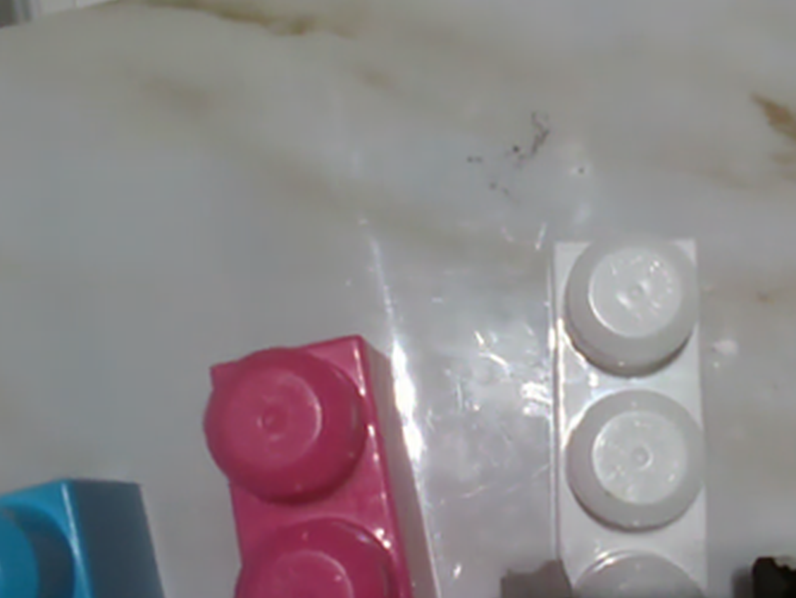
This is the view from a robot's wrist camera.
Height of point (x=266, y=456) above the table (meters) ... 0.06
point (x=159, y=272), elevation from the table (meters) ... 0.00
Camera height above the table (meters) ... 0.24
